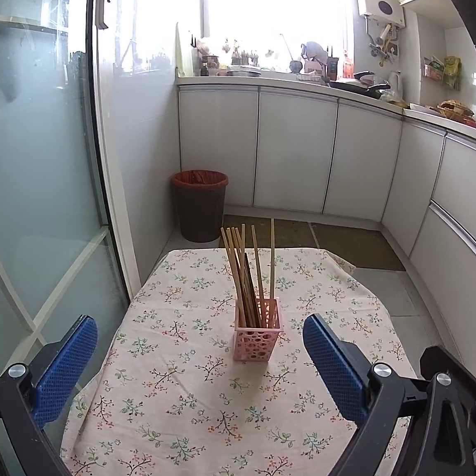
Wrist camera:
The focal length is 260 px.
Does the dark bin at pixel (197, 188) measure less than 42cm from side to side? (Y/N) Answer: Y.
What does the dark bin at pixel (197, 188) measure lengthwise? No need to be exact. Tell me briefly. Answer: Around 37cm long.
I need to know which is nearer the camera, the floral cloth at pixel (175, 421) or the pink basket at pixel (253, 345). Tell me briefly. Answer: The floral cloth, I think.
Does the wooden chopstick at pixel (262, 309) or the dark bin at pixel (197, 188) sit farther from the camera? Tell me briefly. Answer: The dark bin, it's more distant.
